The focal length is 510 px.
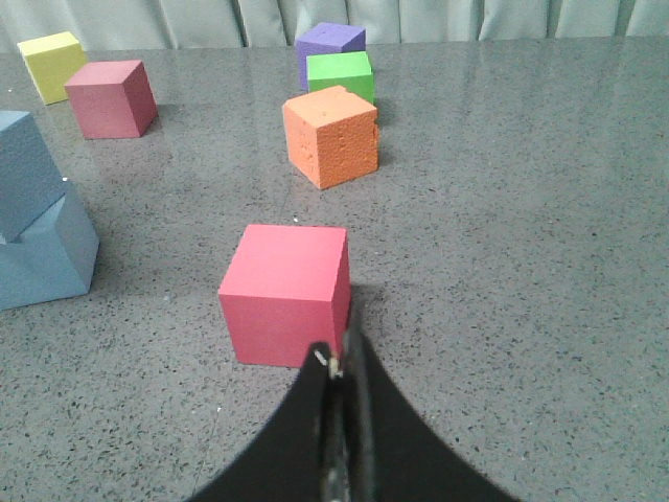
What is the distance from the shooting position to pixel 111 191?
46.7cm

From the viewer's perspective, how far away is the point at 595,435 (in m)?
0.262

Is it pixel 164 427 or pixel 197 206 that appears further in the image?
pixel 197 206

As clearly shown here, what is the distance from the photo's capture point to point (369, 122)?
432 mm

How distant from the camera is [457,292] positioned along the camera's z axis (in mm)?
344

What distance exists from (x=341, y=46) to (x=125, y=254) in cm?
31.8

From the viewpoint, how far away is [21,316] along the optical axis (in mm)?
353

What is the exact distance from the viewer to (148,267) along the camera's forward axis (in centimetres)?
38.3

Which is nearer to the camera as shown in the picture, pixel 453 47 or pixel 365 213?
pixel 365 213

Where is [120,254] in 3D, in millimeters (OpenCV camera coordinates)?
(-161, 12, 396)

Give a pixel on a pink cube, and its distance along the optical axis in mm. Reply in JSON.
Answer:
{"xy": [285, 293], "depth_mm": 269}

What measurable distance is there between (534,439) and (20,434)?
27.3cm

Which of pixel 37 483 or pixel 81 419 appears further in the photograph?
pixel 81 419

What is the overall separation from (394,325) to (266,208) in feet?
0.537

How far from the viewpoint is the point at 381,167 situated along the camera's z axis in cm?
46.9

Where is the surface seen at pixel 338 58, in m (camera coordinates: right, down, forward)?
(0.007, -0.182, 0.520)

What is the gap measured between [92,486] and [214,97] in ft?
1.500

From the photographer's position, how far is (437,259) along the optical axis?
369 millimetres
